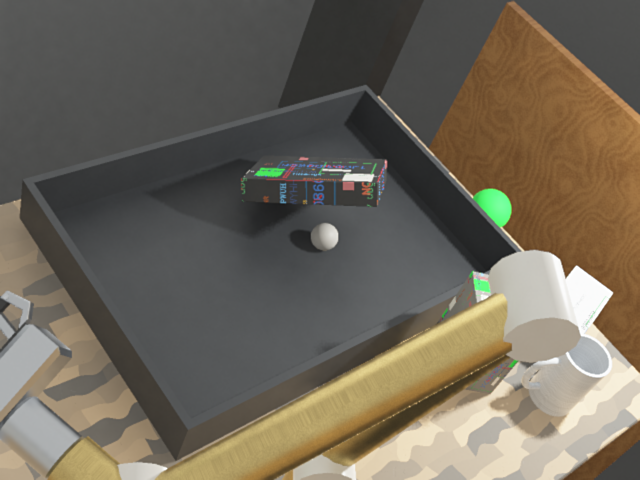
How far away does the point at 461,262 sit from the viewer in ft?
4.516

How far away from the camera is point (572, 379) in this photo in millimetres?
1177

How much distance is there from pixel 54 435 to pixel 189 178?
692 mm

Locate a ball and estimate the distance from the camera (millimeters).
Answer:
[324, 236], 1277 millimeters

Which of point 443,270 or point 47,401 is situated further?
point 443,270

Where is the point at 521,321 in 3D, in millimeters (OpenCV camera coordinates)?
(149, 60, 659)

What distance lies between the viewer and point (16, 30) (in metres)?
2.825

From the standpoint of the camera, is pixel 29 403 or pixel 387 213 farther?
pixel 387 213

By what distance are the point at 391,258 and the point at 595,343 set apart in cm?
31.7

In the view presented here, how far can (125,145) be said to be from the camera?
2642mm

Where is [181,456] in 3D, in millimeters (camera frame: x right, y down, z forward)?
(-160, 250, 1025)

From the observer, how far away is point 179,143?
4.135 ft

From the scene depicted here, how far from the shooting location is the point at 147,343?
43.82 inches

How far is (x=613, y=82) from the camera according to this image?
3.723 m

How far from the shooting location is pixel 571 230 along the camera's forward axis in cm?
169.6

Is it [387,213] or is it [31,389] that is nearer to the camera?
[31,389]

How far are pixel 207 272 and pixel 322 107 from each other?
14.47 inches

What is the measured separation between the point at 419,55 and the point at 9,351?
9.598 ft
